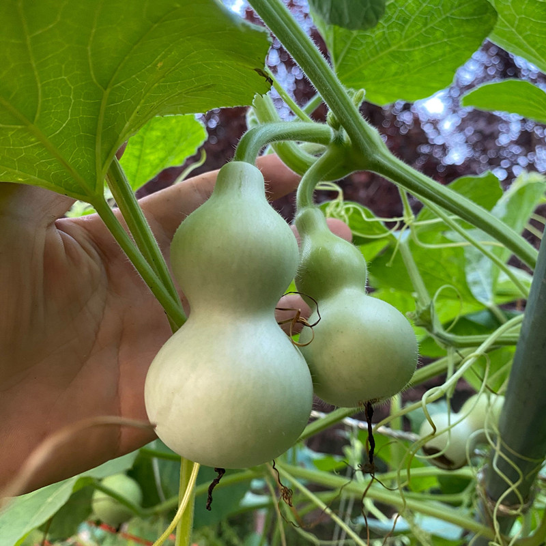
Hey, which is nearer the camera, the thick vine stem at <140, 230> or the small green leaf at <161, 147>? the thick vine stem
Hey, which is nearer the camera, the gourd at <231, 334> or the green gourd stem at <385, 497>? the gourd
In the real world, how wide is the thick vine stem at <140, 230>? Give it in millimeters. about 7 mm
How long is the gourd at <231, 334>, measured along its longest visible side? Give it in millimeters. about 94 mm
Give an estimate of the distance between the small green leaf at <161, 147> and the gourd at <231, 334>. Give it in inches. about 7.0 in
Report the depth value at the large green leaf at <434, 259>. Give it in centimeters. about 45.8 cm
